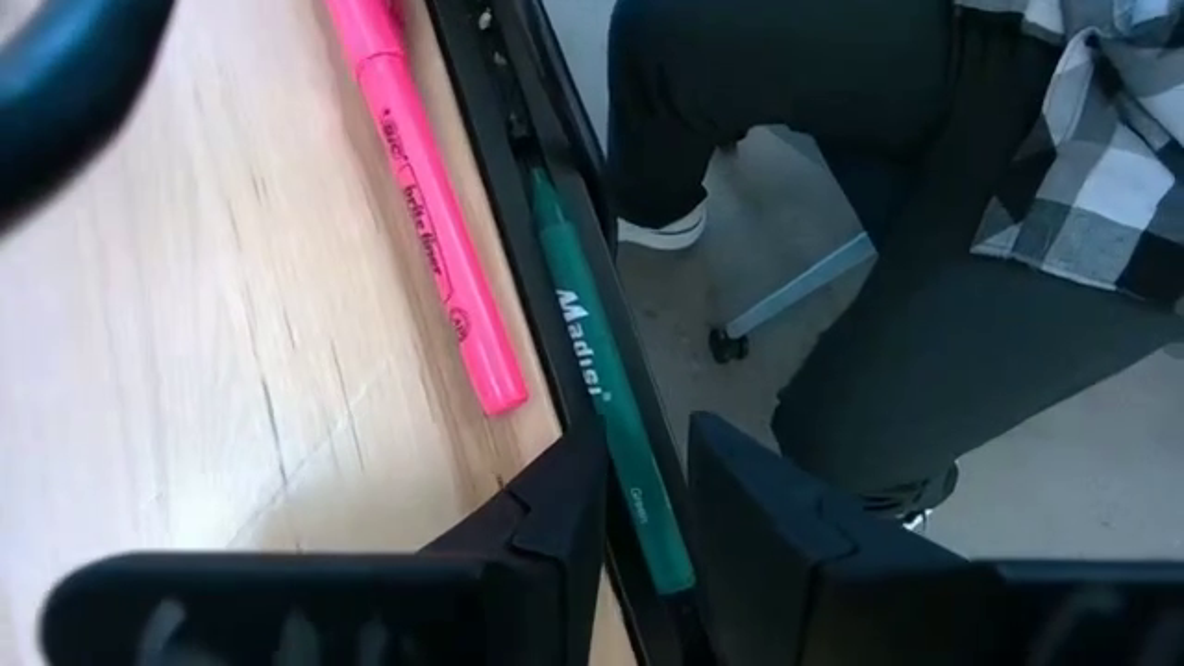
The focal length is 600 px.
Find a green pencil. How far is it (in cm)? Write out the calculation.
Pixel: (602, 367)
Endpoints: (535, 169), (678, 591)
Size in the image = √((678 − 535)² + (591 − 169)²) = 446 px
True size ≈ 8.8 cm
Distance = focal length × true size / size in the image = 600 × 8.8 / 446 = 11.8 cm
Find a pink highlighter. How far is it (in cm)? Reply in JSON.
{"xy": [504, 372], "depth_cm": 10.8}
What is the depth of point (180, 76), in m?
0.12
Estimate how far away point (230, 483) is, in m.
0.11
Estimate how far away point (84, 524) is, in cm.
10.5
